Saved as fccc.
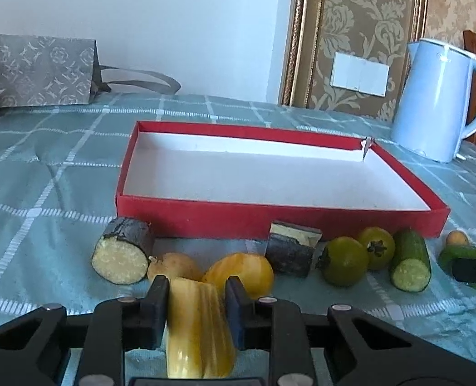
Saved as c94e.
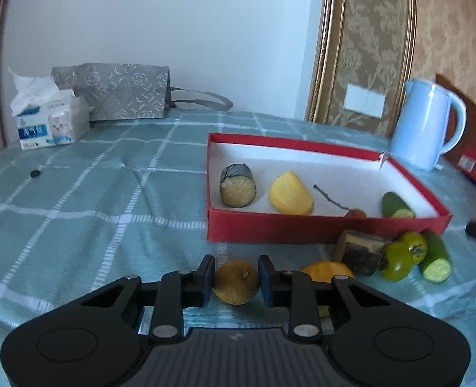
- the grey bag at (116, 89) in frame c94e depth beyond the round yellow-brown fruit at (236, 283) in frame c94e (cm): 30.8
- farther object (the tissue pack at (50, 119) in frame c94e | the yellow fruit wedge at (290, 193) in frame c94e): tissue pack
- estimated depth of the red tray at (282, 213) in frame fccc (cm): 25.4
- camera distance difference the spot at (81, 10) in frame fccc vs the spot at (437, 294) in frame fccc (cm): 46.0
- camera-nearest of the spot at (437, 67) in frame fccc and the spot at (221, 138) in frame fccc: spot at (221, 138) in frame fccc
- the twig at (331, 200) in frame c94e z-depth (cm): 27.7
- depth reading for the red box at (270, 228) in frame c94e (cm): 19.1
